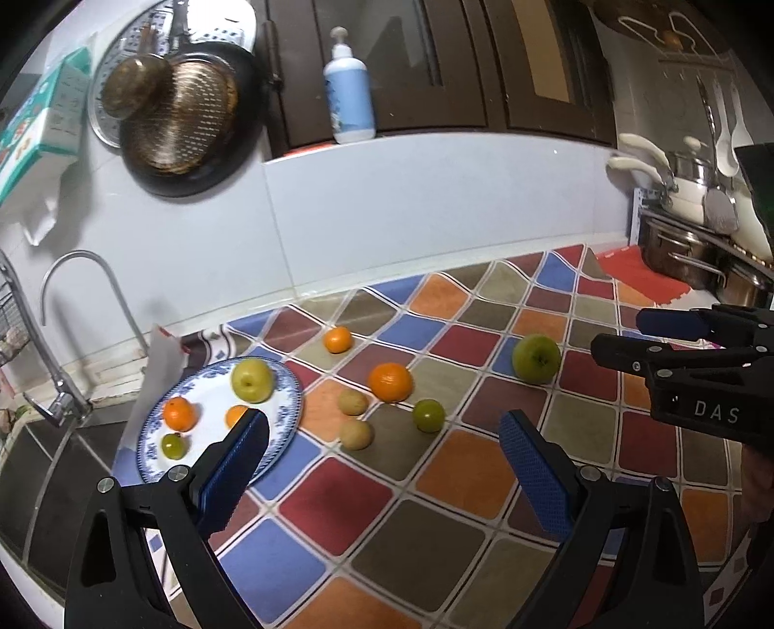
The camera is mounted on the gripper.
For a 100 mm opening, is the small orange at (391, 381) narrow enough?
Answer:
yep
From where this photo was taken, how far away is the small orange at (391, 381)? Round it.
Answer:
27 cm
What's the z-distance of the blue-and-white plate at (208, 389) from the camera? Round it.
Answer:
33 cm
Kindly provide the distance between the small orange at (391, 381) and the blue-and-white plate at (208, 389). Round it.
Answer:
24 cm
